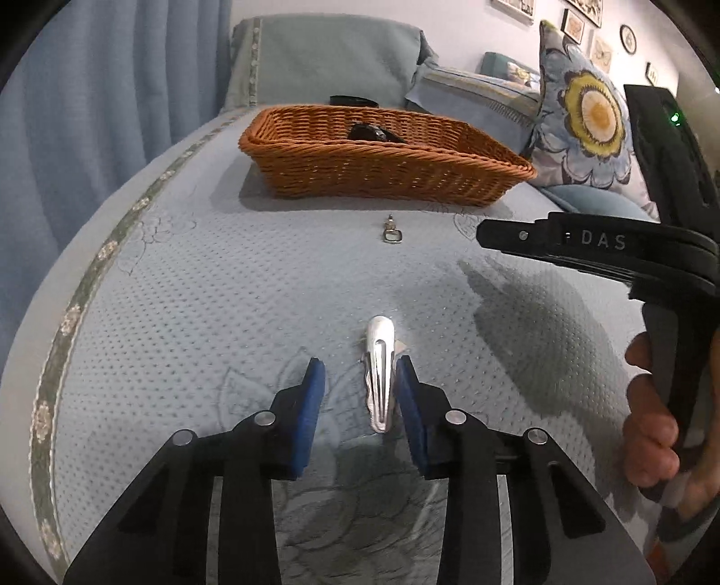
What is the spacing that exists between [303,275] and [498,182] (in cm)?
20.9

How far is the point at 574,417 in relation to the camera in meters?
0.116

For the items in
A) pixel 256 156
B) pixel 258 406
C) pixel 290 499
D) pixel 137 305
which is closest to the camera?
pixel 290 499

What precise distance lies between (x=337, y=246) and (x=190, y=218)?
0.143 metres

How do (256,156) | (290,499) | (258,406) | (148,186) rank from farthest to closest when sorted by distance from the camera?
(148,186)
(256,156)
(258,406)
(290,499)

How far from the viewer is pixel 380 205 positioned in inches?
9.47

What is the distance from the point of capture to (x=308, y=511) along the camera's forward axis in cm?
8.5

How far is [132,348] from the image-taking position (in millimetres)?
119

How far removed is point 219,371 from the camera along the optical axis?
120 millimetres

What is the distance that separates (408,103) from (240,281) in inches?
44.30

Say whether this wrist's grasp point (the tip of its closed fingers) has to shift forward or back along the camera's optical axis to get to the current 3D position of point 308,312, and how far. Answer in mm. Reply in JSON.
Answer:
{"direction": "forward", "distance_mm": 20}

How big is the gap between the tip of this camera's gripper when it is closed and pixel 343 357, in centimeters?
1.1

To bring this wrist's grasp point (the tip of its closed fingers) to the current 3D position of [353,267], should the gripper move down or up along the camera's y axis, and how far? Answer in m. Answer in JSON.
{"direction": "up", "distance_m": 0.054}

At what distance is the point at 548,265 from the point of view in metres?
0.213

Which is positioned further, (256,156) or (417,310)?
(256,156)

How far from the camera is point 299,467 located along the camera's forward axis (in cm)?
6.4

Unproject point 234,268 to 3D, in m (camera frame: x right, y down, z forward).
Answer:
(-0.083, -0.019, 0.169)

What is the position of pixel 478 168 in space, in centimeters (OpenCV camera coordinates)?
(10.2, -11.2, 20.6)

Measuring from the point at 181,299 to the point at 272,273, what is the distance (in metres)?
0.063

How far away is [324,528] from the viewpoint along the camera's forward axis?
0.265 feet

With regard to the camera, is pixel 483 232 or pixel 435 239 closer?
pixel 483 232

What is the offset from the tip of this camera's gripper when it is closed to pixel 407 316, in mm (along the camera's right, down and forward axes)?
(27, -24, 26)

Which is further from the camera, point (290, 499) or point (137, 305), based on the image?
point (137, 305)

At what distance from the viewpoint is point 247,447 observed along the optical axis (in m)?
0.063

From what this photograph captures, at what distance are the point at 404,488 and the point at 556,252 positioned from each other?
0.395 ft

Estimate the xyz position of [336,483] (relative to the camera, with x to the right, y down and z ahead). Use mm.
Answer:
(-10, 76, 95)

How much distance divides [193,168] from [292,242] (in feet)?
0.809
